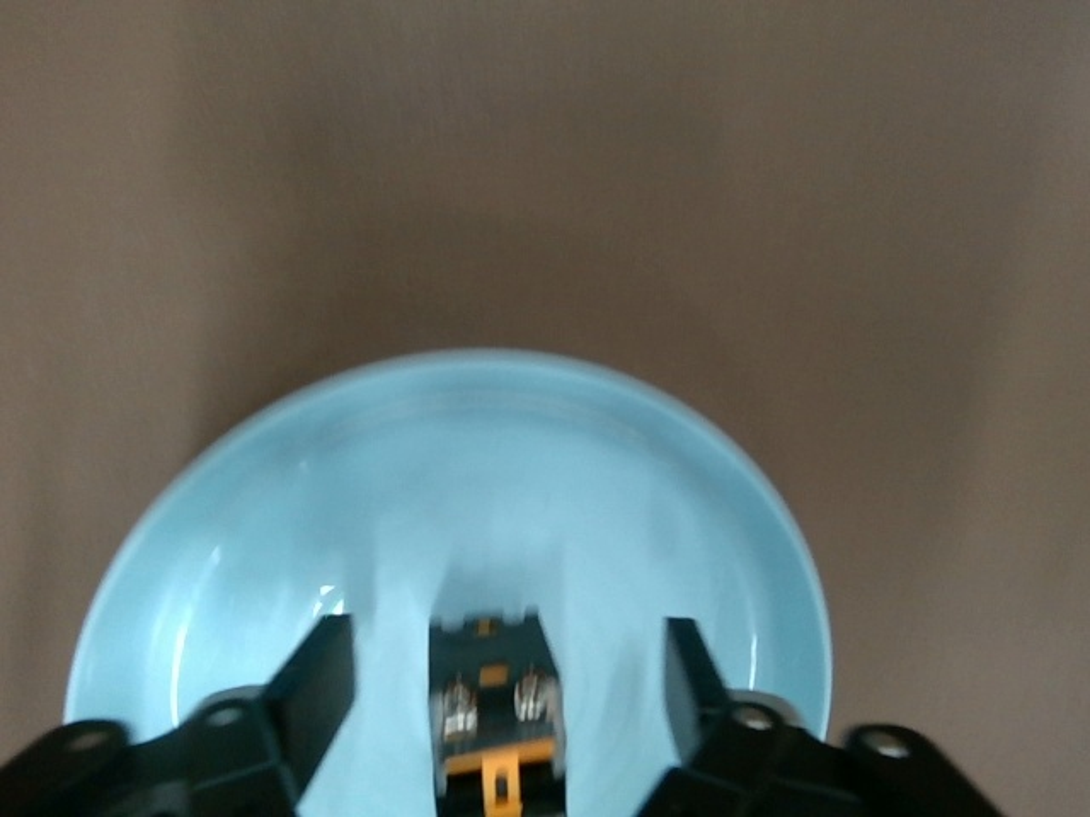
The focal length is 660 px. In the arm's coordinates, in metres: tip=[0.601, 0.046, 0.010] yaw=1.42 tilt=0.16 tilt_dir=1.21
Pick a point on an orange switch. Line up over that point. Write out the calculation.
Orange switch: at (494, 708)
Where the gripper would land: (508, 665)
Error right in the image ≈ -0.005 m
Error up in the image ≈ -0.001 m
Image right, in the arm's axes = (cos(yaw), sin(yaw)) = (cos(1.42), sin(1.42)) = (0.150, 0.989)
Image up, in the arm's axes = (-sin(yaw), cos(yaw)) = (-0.989, 0.150)
Move = error right × image right + error up × image up = -0.005 × (0.150, 0.989) + (-0.001) × (-0.989, 0.150) = (0.000, -0.005) m
Target = tip + move = (0.601, 0.046) + (0.000, -0.005) = (0.601, 0.041) m
Distance to move = √(0.000² + (-0.005)²) = 0.005 m
Already lined up (within 0.02 m)? 0.005 < 0.02, so yes
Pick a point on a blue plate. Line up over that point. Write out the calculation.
Blue plate: at (237, 494)
Where the gripper would land: (508, 665)
Error right in the image ≈ -0.062 m
Error up in the image ≈ 0.046 m
Image right, in the arm's axes = (cos(yaw), sin(yaw)) = (cos(1.42), sin(1.42)) = (0.150, 0.989)
Image up, in the arm's axes = (-sin(yaw), cos(yaw)) = (-0.989, 0.150)
Move = error right × image right + error up × image up = -0.062 × (0.150, 0.989) + 0.046 × (-0.989, 0.150) = (-0.055, -0.054) m
Target = tip + move = (0.601, 0.046) + (-0.055, -0.054) = (0.546, -0.008) m
Distance to move = √((-0.055)² + (-0.054)²) = 0.077 m
Already lined up (within 0.02 m)? 0.077 ≥ 0.02, so no
